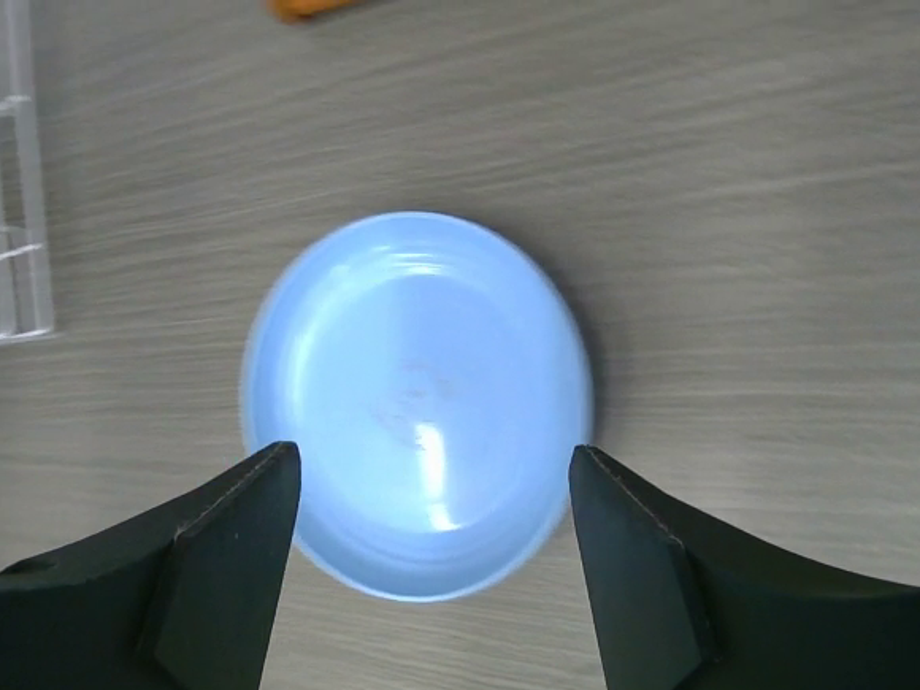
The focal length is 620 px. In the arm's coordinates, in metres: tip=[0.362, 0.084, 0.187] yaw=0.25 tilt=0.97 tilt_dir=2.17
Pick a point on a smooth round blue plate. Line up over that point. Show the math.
Smooth round blue plate: at (411, 318)
Spot straight below the gripper: (580, 424)
Error right in the image: about -0.095 m
Error up in the image: about 0.053 m
Image right, in the arm's axes = (cos(yaw), sin(yaw)) = (cos(0.25), sin(0.25)) = (0.969, 0.247)
Image up, in the arm's axes = (-sin(yaw), cos(yaw)) = (-0.247, 0.969)
Move = error right * image right + error up * image up = -0.095 * (0.969, 0.247) + 0.053 * (-0.247, 0.969) = (-0.105, 0.028) m
Goal = tip + move = (0.362, 0.084) + (-0.105, 0.028) = (0.257, 0.112) m
Length of the move = sqrt((-0.105)^2 + 0.028^2) = 0.109 m
Lined up before the move (within 0.02 m)? 0.109 >= 0.02, so no
